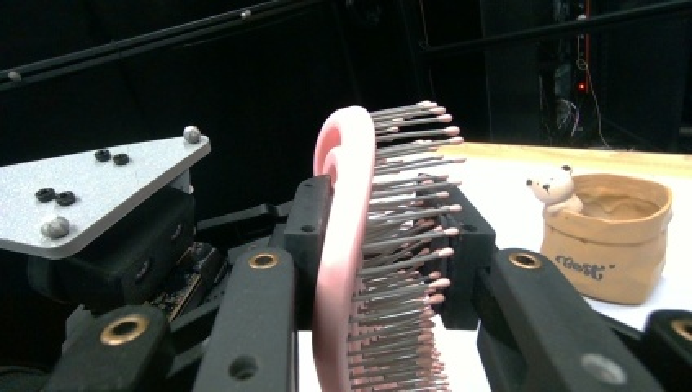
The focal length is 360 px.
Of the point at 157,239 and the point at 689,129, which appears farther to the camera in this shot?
the point at 689,129

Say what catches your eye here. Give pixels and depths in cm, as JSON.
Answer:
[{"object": "bristles", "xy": [400, 237], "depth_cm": 9.2}]

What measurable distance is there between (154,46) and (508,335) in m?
1.15

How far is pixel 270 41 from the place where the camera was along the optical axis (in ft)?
3.90

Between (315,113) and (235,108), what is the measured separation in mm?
315

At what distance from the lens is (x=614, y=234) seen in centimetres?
23.5

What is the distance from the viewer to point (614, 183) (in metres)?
0.28

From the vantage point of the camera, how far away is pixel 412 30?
55.96 inches

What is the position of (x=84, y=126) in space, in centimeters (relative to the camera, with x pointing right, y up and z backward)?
(-69.7, 18.4, -93.9)

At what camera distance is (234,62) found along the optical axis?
113.1 cm

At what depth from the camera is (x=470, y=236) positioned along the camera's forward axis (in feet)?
0.26

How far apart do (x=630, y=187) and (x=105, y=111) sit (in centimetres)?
113.4

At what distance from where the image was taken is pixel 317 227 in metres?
0.08

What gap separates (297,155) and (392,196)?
1.27 m

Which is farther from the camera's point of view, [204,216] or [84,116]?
[204,216]

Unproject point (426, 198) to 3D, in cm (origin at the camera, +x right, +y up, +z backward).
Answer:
(2.2, -0.1, -9.4)

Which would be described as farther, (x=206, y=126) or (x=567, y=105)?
(x=567, y=105)

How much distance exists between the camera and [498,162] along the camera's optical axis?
0.52m
